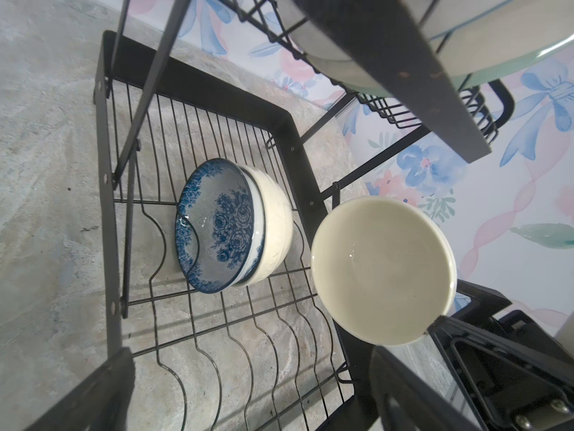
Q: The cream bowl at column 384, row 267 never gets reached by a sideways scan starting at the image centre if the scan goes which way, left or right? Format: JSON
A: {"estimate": "left"}
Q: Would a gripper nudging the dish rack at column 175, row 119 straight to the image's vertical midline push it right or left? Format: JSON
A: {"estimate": "right"}
